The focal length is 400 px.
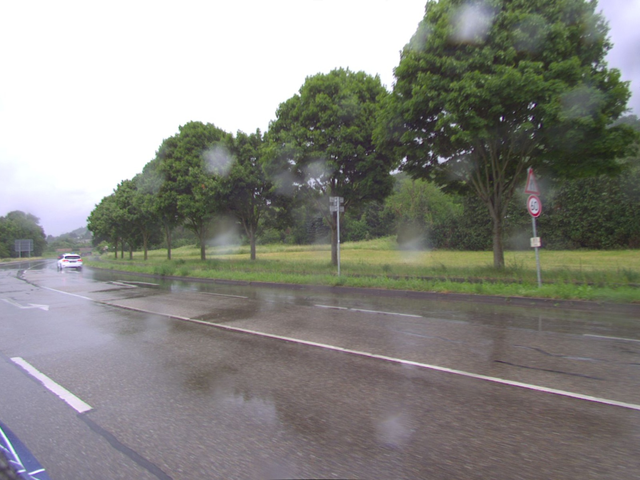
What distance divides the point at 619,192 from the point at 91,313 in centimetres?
4488

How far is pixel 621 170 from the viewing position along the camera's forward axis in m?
14.6

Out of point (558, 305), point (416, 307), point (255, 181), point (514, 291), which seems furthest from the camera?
point (255, 181)

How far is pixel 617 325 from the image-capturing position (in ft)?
29.7

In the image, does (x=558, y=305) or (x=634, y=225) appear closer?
(x=558, y=305)

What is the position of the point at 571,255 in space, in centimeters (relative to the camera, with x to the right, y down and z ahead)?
(2036, 120, 3233)

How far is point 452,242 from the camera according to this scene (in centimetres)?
4823

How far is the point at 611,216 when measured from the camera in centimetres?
3847

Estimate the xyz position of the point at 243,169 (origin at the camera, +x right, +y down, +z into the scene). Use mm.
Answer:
(-5280, -4707, 27319)

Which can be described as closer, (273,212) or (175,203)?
(273,212)

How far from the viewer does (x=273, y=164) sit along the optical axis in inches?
910

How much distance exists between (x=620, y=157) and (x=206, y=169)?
77.4ft

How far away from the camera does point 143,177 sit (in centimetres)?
4352

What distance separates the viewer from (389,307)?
43.0 feet

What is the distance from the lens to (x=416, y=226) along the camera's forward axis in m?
53.1

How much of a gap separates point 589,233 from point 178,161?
130ft

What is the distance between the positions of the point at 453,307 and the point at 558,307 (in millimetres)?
2768

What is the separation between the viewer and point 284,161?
21.8 meters

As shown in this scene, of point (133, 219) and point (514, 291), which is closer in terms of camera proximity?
point (514, 291)

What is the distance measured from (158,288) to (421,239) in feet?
117

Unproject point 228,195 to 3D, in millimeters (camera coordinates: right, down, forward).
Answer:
(-6177, -2888, 26907)

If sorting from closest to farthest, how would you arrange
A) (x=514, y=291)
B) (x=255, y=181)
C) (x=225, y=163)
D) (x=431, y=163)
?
(x=514, y=291)
(x=431, y=163)
(x=255, y=181)
(x=225, y=163)

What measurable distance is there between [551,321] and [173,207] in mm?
31549
